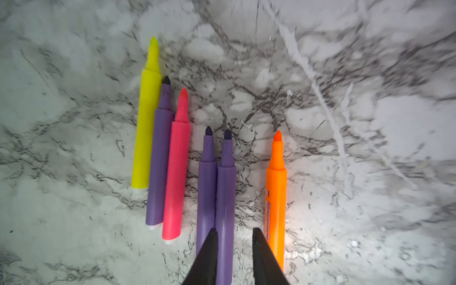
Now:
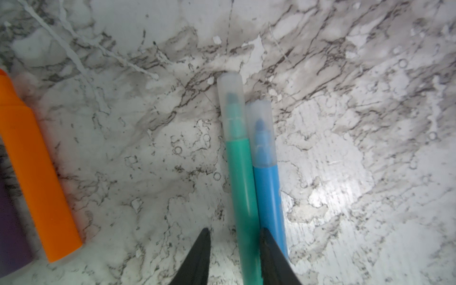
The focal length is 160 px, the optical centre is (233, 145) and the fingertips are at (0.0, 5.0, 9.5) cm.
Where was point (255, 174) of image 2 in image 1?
out of view
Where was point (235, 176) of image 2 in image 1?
out of view
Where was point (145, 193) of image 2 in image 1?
[354, 275]
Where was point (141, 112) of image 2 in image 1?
[383, 210]
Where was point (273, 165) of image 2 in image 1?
out of view
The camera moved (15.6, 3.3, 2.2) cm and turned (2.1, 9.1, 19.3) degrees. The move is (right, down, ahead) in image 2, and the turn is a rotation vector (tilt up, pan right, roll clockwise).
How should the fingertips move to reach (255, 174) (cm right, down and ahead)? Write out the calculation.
In image 1: out of view, so can't triangulate
Depth ≈ 9.6 cm
Right of the camera = (x - centre x) · depth / focal length = (255 - 233) · 9.6 / 160 = 1.3 cm
Down from the camera = (y - centre y) · depth / focal length = (174 - 145) · 9.6 / 160 = 1.7 cm
From the fingertips = (right, down, depth) - fingertips = (1.3, 1.7, 9.6) - (0.0, 5.0, 9.5) = (1.3, -3.3, 0.1) cm
Is that point where the fingertips would close? no
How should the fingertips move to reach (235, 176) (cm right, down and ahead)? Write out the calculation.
In image 1: out of view, so can't triangulate
Depth ≈ 9.6 cm
Right of the camera = (x - centre x) · depth / focal length = (235 - 233) · 9.6 / 160 = 0.1 cm
Down from the camera = (y - centre y) · depth / focal length = (176 - 145) · 9.6 / 160 = 1.9 cm
From the fingertips = (right, down, depth) - fingertips = (0.1, 1.9, 9.6) - (0.0, 5.0, 9.5) = (0.1, -3.1, 0.1) cm
Is that point where the fingertips would close? no
